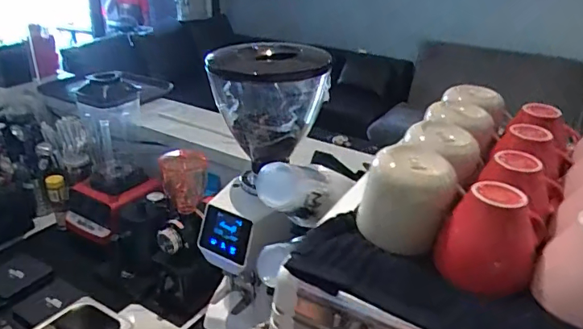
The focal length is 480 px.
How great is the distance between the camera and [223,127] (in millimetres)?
1284

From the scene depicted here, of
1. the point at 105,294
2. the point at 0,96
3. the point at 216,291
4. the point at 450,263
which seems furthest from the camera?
the point at 0,96

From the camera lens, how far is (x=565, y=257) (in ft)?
1.319

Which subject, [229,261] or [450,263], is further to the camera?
[229,261]

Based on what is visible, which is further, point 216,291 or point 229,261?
point 216,291

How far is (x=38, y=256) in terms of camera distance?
1213 mm

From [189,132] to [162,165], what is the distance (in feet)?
1.131

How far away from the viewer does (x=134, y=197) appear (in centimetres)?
120.8

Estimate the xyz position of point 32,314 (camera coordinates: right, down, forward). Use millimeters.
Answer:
(-559, 325, 1031)

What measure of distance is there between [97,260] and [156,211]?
19.7cm

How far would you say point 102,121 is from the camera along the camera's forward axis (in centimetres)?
116.7

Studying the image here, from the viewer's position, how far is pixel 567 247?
40.0 cm

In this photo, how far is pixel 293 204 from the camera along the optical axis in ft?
2.016

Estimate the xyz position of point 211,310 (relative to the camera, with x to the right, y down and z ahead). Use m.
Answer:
(-0.170, 0.309, 1.015)

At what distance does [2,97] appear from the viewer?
156.5cm

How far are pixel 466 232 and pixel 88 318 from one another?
2.621 ft

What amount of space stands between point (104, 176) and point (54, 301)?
0.352m

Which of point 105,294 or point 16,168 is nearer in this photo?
point 105,294

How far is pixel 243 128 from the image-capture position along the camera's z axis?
34.28 inches

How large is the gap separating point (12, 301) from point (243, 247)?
586 millimetres

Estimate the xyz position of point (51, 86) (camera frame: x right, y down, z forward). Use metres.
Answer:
(-0.782, -0.254, 1.558)

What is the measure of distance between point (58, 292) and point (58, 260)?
16.6 centimetres

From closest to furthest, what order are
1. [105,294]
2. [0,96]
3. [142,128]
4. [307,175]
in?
[307,175]
[105,294]
[142,128]
[0,96]
